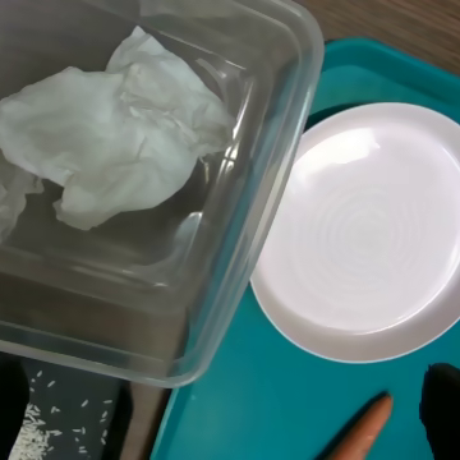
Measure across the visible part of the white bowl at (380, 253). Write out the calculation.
Actual size ~ 18.7 cm
Edge pixels: (340, 361), (430, 110)
Apparent size = sqrt((430 - 340)**2 + (361 - 110)**2) = 267 px
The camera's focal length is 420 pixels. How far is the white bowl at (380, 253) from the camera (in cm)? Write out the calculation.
Distance from the camera = focal length * actual size / apparent size = 420 * 18.7 / 267 = 29.4 cm
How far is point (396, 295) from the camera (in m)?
0.318
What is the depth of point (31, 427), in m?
0.310
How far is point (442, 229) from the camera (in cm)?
30.9
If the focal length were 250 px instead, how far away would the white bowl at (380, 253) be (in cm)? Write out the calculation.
Distance from the camera = focal length * actual size / apparent size = 250 * 18.7 / 267 = 17.5 cm
